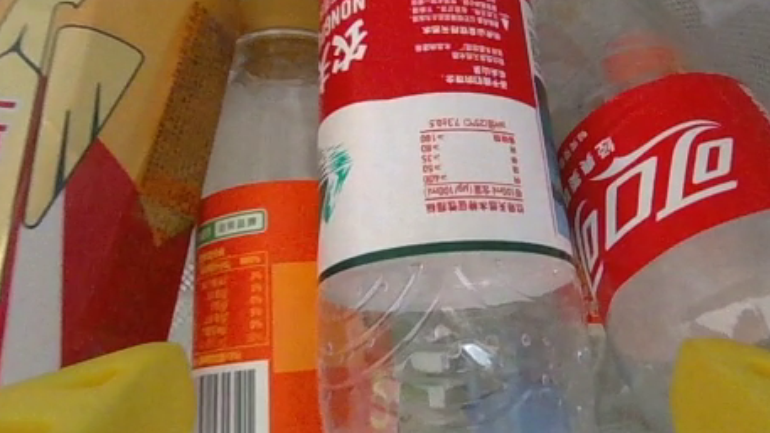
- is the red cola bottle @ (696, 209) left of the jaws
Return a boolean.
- False
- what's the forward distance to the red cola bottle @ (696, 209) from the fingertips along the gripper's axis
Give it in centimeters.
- 5 centimeters forward.
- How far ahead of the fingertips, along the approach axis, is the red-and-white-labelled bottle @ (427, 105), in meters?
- The red-and-white-labelled bottle @ (427, 105) is 0.07 meters ahead.
